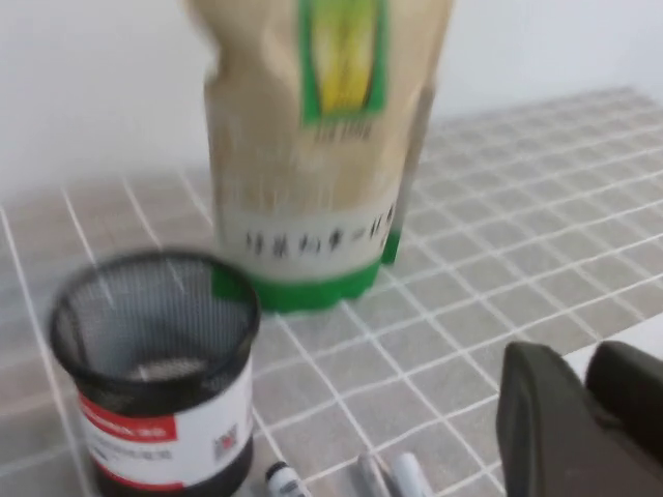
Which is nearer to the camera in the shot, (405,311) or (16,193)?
(405,311)

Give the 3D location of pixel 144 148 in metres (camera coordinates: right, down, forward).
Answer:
(-0.156, -0.093, 0.543)

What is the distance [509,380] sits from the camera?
0.362 ft

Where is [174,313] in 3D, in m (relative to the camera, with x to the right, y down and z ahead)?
(-0.080, 0.030, 0.333)

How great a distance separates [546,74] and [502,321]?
1.342 feet

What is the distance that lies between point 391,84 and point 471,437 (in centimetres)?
20.5

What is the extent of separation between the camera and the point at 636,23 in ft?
2.454

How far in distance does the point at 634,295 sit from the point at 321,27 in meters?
0.311

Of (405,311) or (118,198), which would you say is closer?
(405,311)

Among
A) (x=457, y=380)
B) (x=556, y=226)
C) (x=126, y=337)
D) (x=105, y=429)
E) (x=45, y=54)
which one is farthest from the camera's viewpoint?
(x=556, y=226)

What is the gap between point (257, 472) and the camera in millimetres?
334

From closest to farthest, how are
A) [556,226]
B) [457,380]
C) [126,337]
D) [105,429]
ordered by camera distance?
1. [105,429]
2. [126,337]
3. [457,380]
4. [556,226]

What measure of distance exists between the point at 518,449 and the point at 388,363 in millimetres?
304

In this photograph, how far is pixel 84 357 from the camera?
11.20 inches

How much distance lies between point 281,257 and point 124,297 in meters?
0.119

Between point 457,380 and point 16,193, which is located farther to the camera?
point 16,193

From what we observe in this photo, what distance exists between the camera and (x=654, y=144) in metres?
0.680

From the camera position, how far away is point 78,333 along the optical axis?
0.934 ft

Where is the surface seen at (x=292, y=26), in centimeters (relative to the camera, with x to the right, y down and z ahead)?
(-1.6, -11.5, 31.6)

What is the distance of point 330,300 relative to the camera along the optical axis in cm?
43.5

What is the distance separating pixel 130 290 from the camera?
316 millimetres

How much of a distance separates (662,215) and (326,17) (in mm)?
395

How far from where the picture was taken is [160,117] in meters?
0.534
